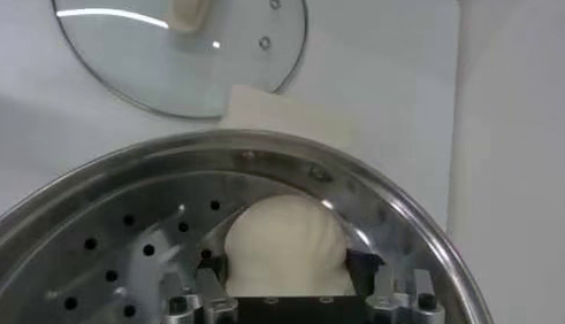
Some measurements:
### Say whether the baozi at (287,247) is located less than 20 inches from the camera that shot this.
Yes

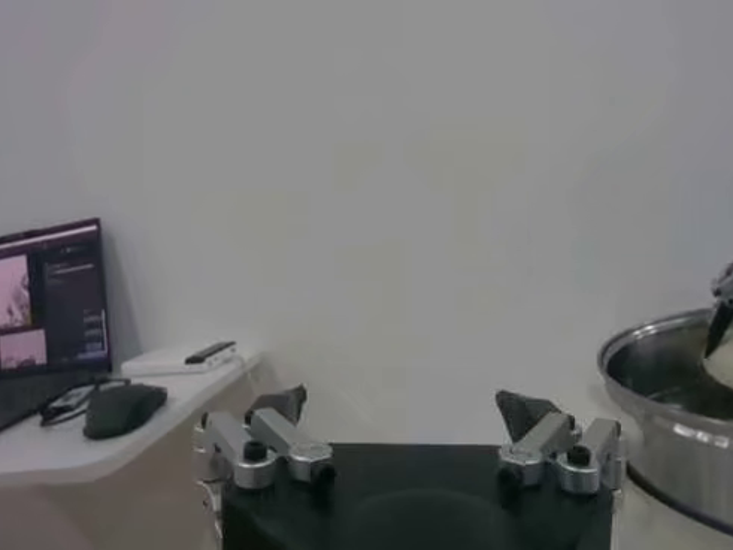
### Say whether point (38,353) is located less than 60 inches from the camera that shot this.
Yes

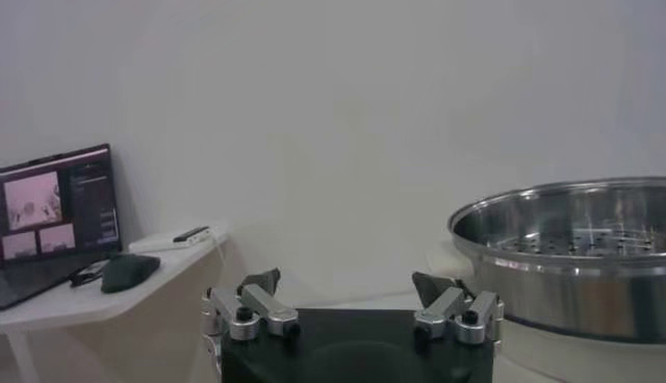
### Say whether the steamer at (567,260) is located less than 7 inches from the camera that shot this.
No

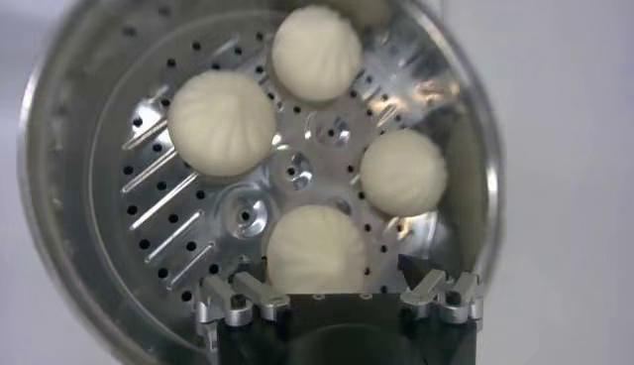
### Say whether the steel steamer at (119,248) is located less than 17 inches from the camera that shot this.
Yes

